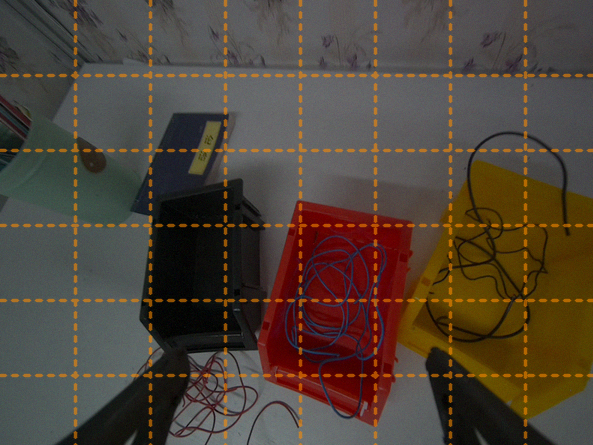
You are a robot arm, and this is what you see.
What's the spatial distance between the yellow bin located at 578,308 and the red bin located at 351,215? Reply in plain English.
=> The estimated distance from the red bin located at 351,215 to the yellow bin located at 578,308 is 19.1 cm.
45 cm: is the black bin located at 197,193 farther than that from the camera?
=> no
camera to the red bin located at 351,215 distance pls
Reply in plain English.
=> The photo places the red bin located at 351,215 at a depth of 24.9 cm.
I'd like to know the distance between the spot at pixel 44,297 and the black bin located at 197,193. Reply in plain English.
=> The black bin located at 197,193 lies at a distance from the spot at pixel 44,297 of about 35.2 cm.
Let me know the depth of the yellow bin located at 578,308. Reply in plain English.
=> The distance between the lens and the yellow bin located at 578,308 is 19.3 cm.
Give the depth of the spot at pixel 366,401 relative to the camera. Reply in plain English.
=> From the viewpoint of this photo, the spot at pixel 366,401 is 22.6 cm away.
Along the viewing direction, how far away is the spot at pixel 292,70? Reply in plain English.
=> Seen from the camera, the spot at pixel 292,70 lies at a depth of 43.3 cm.
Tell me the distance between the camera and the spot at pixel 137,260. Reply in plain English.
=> The depth of the spot at pixel 137,260 is 39.7 cm.
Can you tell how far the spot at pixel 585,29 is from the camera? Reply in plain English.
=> In this image, the depth of the spot at pixel 585,29 is roughly 29.5 cm.
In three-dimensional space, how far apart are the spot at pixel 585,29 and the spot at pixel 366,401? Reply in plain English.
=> A string stretched from the spot at pixel 585,29 to the spot at pixel 366,401 would measure 47.6 cm.
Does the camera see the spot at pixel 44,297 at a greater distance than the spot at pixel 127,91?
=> no
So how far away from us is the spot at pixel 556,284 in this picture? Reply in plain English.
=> The distance from the camera to the spot at pixel 556,284 comes out to 22.6 cm.
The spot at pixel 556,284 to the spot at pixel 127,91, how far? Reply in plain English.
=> The spot at pixel 556,284 and the spot at pixel 127,91 sit about 73.5 cm from each other.
